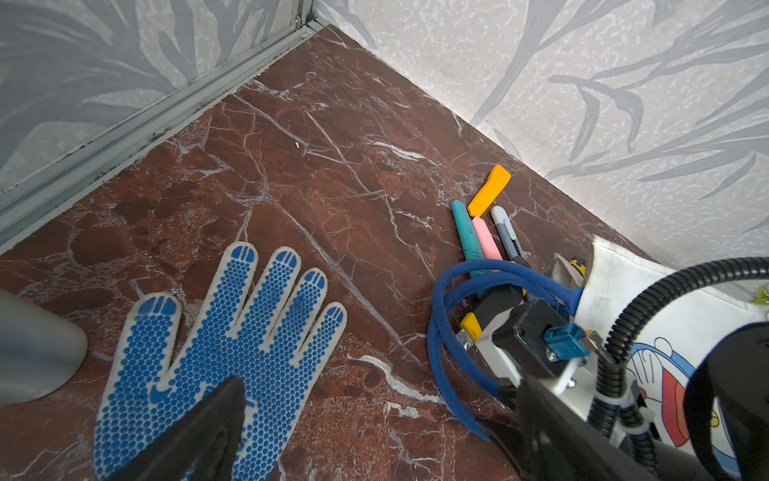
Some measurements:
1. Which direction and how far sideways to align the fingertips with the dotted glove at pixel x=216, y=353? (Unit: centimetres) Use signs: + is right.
-12.9
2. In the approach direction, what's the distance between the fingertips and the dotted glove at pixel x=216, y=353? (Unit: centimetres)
8.7
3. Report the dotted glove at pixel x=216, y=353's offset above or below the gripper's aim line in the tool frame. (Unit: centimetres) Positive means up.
-8.0
